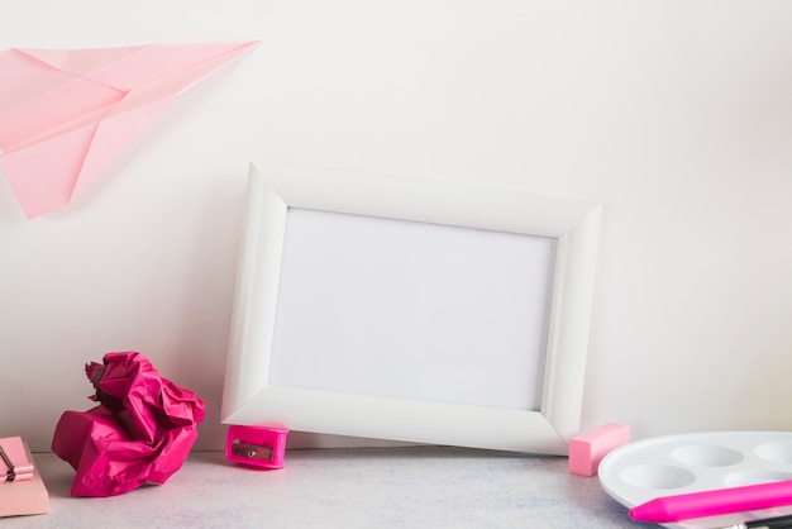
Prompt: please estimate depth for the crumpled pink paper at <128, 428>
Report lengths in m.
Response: 0.619 meters

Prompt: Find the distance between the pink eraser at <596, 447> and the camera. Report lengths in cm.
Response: 67.8 centimeters

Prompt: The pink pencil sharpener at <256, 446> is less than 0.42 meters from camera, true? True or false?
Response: false

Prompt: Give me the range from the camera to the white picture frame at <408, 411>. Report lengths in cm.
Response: 67.3 centimeters

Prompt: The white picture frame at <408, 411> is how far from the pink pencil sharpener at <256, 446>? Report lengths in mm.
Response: 77 millimeters

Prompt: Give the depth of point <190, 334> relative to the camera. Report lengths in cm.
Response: 69.9 centimeters

